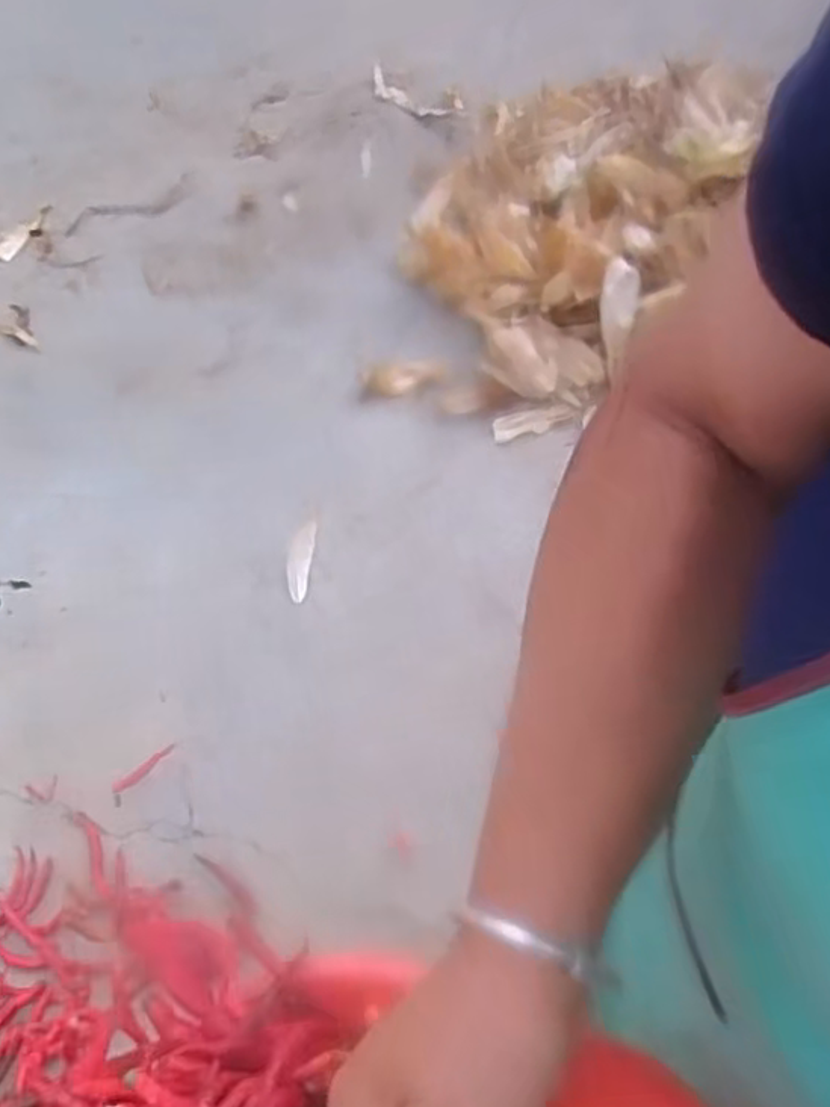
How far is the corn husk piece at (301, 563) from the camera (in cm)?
152.8
